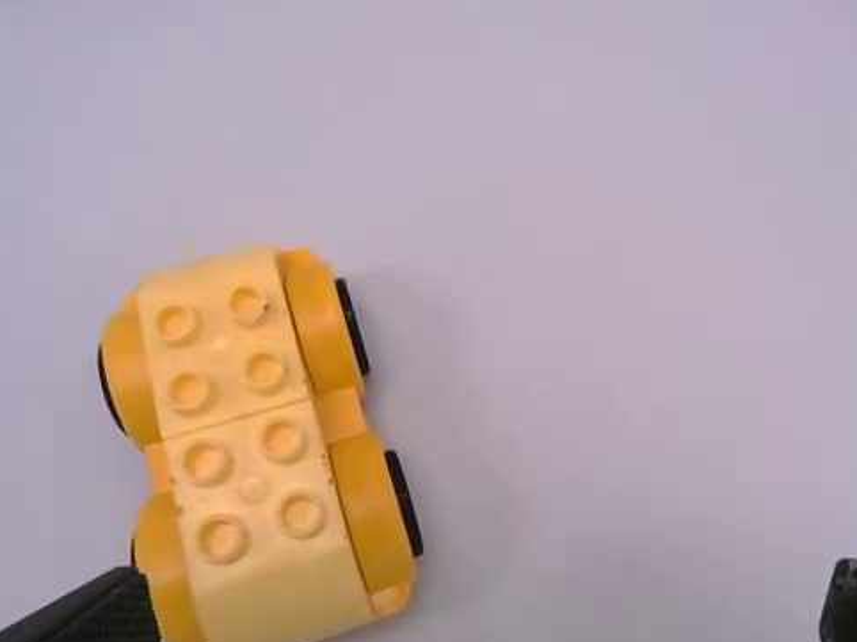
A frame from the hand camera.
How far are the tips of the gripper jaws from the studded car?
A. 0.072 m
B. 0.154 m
A.
